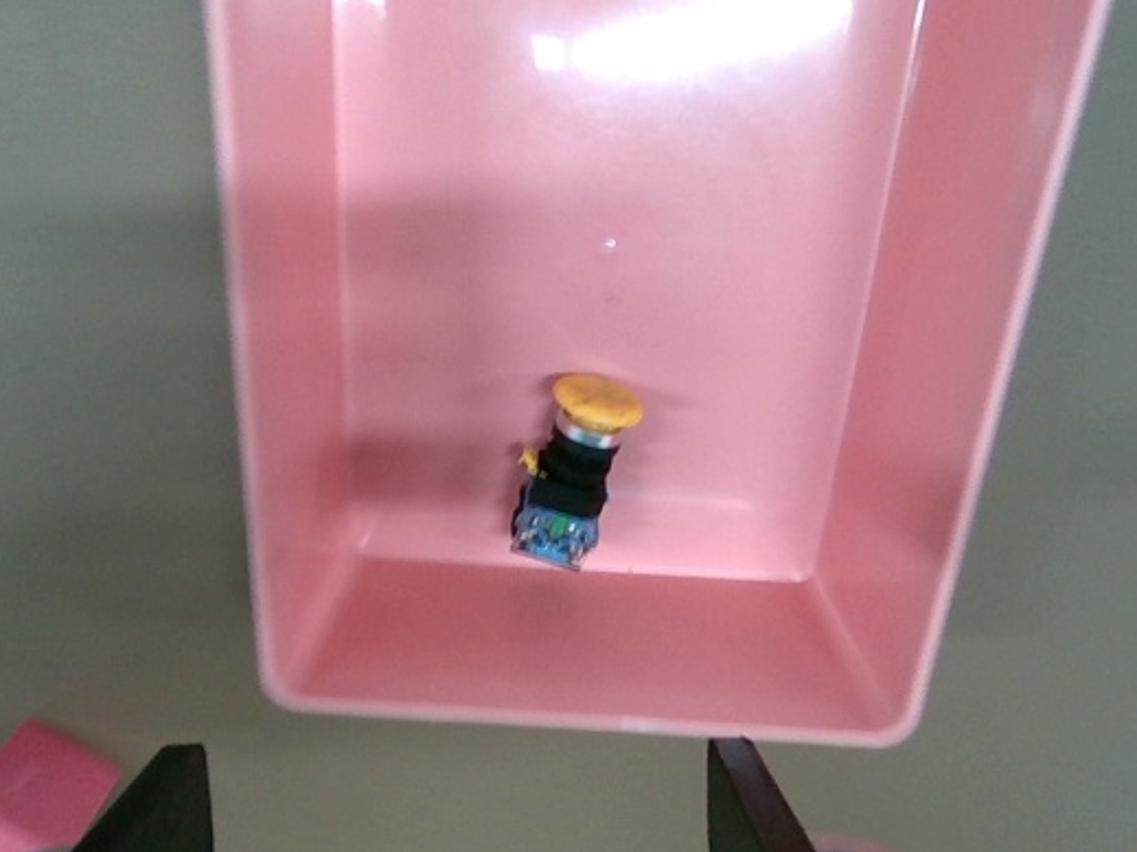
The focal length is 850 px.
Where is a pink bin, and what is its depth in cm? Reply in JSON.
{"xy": [732, 167], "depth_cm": 33.1}
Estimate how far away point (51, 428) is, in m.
0.390
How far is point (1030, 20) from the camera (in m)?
0.238
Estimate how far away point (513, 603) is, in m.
0.393
